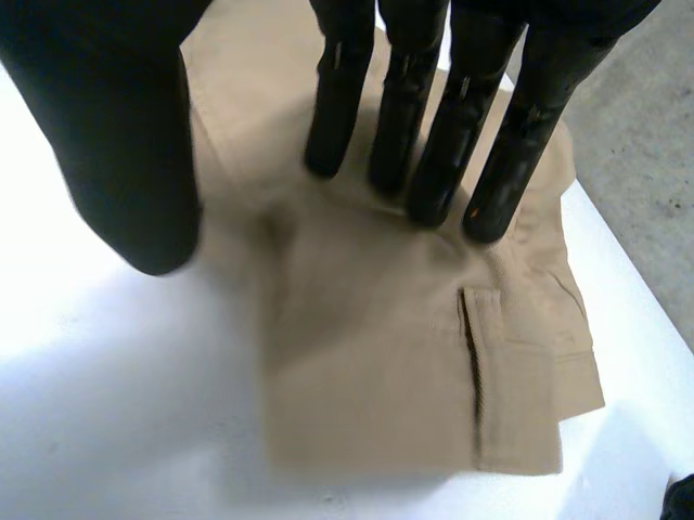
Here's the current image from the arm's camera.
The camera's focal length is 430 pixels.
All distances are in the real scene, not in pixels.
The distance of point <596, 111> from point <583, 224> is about 17.4 centimetres.
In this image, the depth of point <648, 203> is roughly 54.8 centimetres.
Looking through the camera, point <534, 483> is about 25.7 centimetres away.
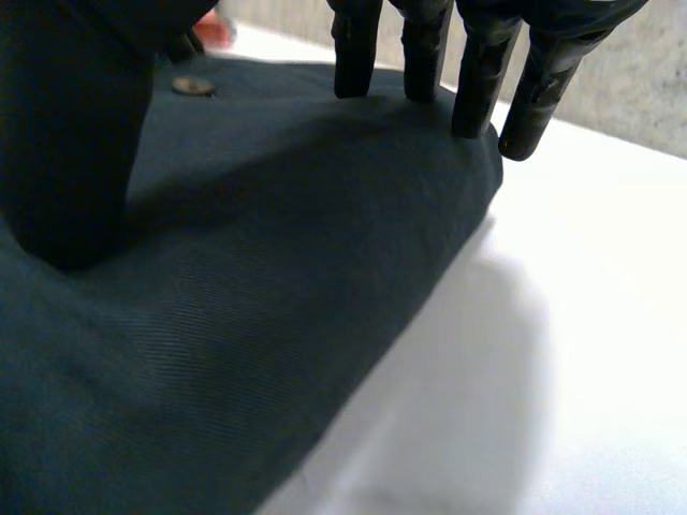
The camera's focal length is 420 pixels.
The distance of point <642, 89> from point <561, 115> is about 8.1 centimetres.
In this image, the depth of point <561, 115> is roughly 50.5 centimetres.
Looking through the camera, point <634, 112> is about 45.7 centimetres away.
